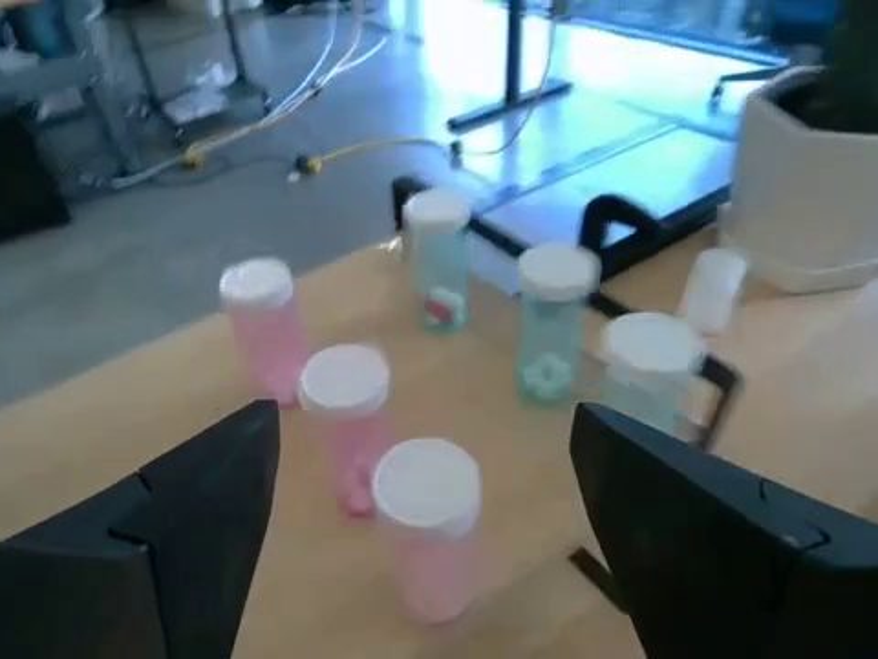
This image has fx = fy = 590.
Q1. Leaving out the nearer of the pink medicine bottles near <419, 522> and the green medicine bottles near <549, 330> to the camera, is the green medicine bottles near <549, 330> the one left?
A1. yes

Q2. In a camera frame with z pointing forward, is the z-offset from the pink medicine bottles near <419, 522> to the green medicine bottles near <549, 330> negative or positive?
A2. positive

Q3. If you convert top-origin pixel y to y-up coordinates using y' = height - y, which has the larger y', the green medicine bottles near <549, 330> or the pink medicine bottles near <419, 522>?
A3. the green medicine bottles

